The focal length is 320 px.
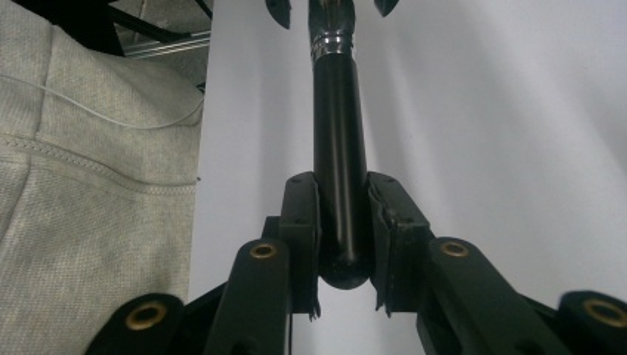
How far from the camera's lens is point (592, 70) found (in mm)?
209

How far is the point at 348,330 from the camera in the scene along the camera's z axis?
0.533 feet

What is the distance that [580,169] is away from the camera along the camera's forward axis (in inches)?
7.14

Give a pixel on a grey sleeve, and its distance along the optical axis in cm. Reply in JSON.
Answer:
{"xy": [89, 161], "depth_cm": 21.4}

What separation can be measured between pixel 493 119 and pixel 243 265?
19.7 cm

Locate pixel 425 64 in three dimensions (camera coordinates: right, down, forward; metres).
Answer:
(0.081, -0.081, 0.230)

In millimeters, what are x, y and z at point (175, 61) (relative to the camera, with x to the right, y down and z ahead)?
(-582, -490, 1351)

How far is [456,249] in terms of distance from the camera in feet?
0.23

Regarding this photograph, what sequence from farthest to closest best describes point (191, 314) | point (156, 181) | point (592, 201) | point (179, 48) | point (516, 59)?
point (179, 48)
point (156, 181)
point (516, 59)
point (592, 201)
point (191, 314)

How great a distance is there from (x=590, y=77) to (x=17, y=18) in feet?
1.33

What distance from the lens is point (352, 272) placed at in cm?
8.7

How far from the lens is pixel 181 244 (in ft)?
0.77

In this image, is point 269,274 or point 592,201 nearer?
point 269,274

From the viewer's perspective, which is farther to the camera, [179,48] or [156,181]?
[179,48]

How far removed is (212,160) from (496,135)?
0.18m

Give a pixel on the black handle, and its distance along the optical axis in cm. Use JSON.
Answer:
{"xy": [339, 126], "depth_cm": 11.0}

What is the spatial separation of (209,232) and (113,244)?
0.226ft

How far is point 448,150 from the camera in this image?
0.20 m

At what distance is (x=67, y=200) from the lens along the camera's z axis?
0.20 meters
